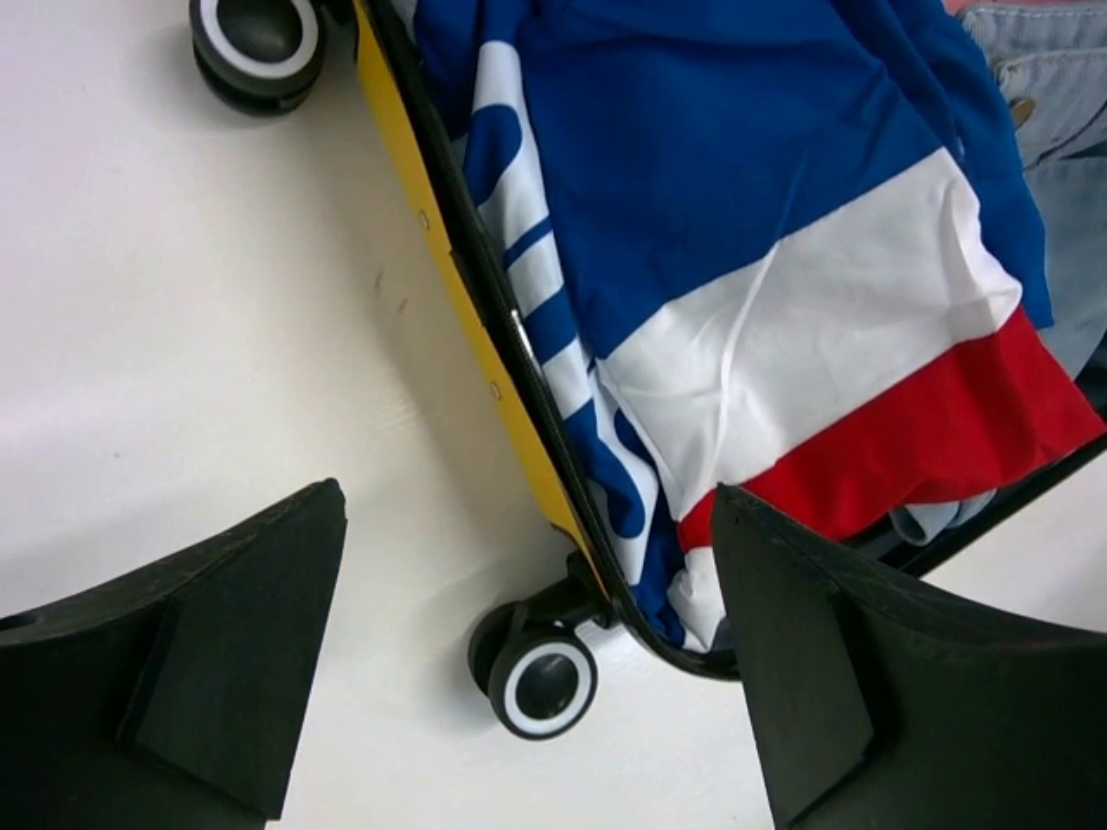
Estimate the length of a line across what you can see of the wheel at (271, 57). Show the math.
Real span ≈ 5.2 cm
Edges: (196, 57), (322, 57)
Span in pixels = 322 − 196 = 126 px
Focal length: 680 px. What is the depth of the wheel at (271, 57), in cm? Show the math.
Depth = focal length × real span / span in pixels = 680 × 5.2 / 126 = 28.1 cm
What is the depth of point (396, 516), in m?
0.350
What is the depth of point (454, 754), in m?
0.358
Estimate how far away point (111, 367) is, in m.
0.307
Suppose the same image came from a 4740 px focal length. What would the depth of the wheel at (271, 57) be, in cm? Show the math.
Depth = focal length × real span / span in pixels = 4740 × 5.2 / 126 = 195.6 cm
